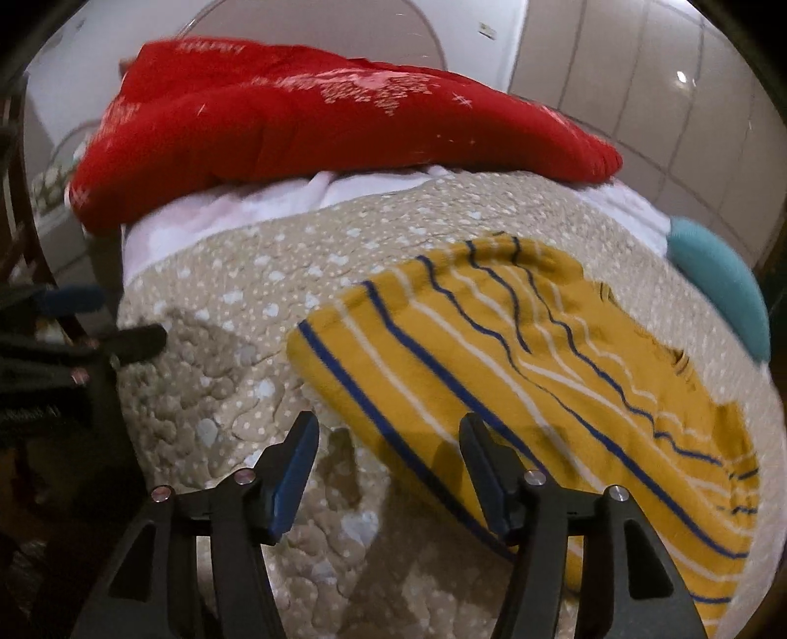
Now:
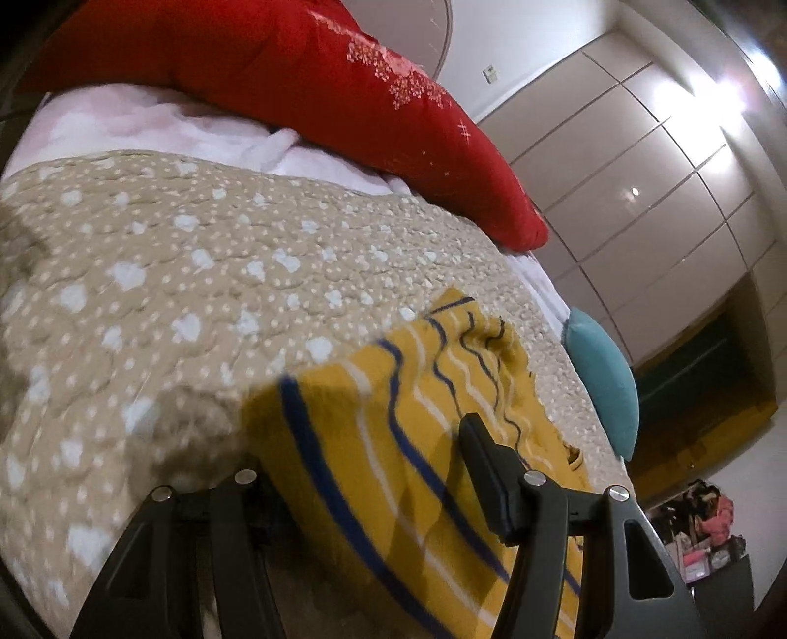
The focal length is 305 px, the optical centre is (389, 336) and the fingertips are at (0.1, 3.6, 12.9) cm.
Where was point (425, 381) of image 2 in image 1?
[424, 296]
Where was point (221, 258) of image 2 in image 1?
[289, 272]
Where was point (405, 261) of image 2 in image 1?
[446, 228]
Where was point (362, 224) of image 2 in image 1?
[400, 215]
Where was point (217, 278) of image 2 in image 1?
[288, 282]
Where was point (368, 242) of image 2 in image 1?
[407, 225]
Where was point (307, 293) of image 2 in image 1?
[355, 274]
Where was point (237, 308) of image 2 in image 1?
[304, 294]
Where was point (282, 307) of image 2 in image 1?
[335, 287]
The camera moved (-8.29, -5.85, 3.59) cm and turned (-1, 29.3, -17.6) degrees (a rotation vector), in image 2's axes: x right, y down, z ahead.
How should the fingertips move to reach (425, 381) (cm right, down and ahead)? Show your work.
Match in image 1: (424, 296)
Lens distortion: small
With the camera's turn undone = (424, 296) rotated by (1, -29.3, 17.6) degrees = (276, 276)
Shift in x = 276 - 425 = -149 px
Pixels from centre = 276 - 389 = -113 px
Depth = (focal length * move right - pixels from centre * move ahead) / shift = (305 * (-8.29) - (-113) * 3.59) / (-149) = (-2528.45 - (-405.67)) / (-149) = -2122.78 / (-149) = 14.2 cm
Right of the camera = (x - centre x) * depth / focal length = (425 - 389) * 14.2 / 305 = 1.7 cm
Down from the camera = (y - centre y) * depth / focal length = (381 - 336) * 14.2 / 305 = 2.1 cm
Offset = (right, down, depth) - fingertips = (1.7, 2.1, 14.2) - (0.1, 3.6, 12.9) = (1.6, -1.5, 1.3) cm
Is that point where the fingertips would close? no
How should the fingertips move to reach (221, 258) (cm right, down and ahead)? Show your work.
Match in image 1: (289, 272)
Lens distortion: too large to triangulate
Depth by eye: about 14.4 cm
Right of the camera: about -9.2 cm
Down from the camera: about -4.3 cm
Offset = (right, down, depth) - fingertips = (-9.2, -4.3, 14.4) - (0.1, 3.6, 12.9) = (-9.3, -7.9, 1.5) cm
Is that point where the fingertips would close? no
